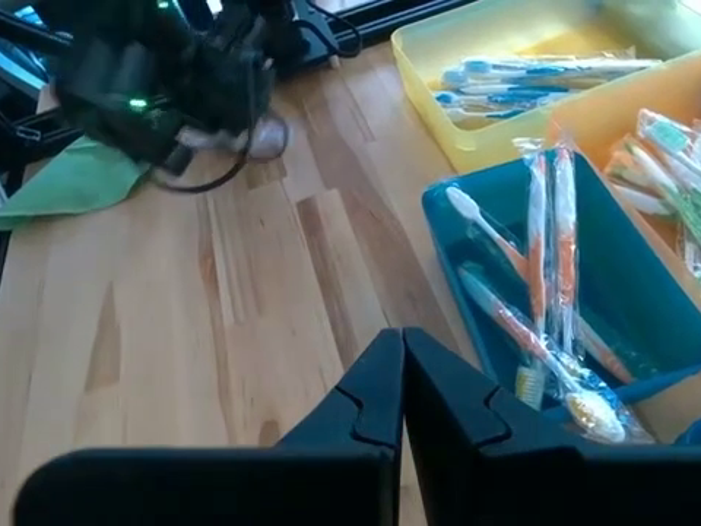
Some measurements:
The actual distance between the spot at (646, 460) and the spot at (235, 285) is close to 41.4 centimetres.
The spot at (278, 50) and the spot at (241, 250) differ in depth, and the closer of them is the spot at (241, 250).
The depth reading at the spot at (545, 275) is 32.0 centimetres.
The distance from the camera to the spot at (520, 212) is 37.5 centimetres.
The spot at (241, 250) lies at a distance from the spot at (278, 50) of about 28.1 centimetres.
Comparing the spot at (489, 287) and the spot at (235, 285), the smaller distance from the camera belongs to the spot at (489, 287).
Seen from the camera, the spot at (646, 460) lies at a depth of 3.4 centimetres.
